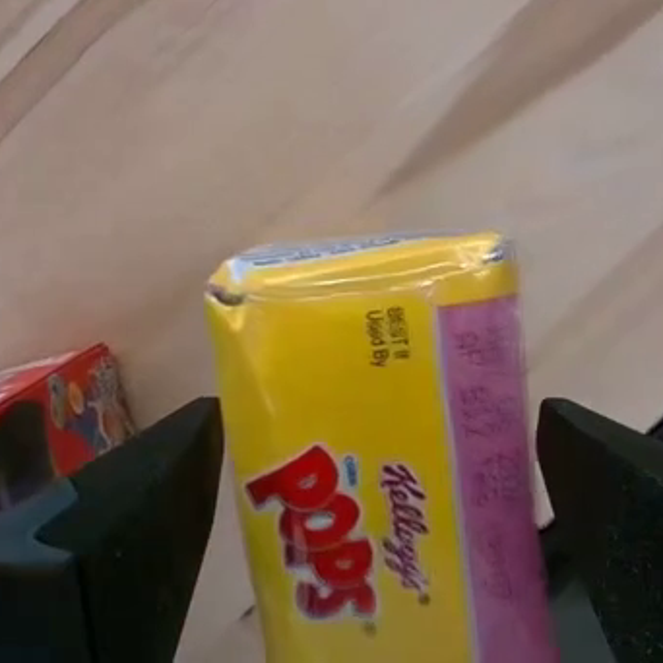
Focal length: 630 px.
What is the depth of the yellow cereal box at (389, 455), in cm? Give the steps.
Physical size ~ 4.1 cm
Edge pixels: (236, 471), (525, 441)
Size in the image = sqrt((525 - 236)**2 + (471 - 441)**2) = 291 px
Distance from the camera = focal length * physical size / size in the image = 630 * 4.1 / 291 = 8.9 cm
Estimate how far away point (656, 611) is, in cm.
7.5
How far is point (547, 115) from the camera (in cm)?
20.6
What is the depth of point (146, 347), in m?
0.205
